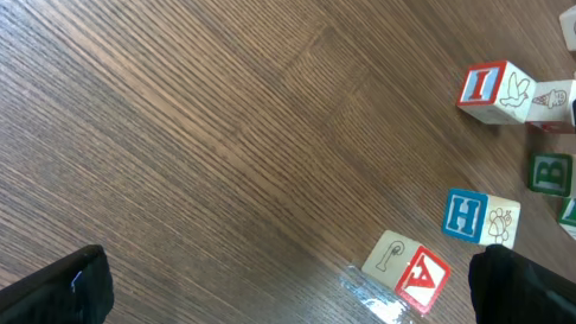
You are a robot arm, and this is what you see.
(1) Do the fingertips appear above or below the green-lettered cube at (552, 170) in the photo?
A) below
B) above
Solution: A)
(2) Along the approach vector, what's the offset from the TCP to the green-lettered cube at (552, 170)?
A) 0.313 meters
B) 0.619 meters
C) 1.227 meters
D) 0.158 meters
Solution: D)
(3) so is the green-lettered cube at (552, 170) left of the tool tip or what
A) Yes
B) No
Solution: B)
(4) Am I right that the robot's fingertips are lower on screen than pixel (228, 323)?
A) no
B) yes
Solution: A)
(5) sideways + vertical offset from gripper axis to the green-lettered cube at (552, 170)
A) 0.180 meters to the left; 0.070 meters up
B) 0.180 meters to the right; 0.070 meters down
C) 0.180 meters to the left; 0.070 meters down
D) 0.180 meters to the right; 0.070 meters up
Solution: B)
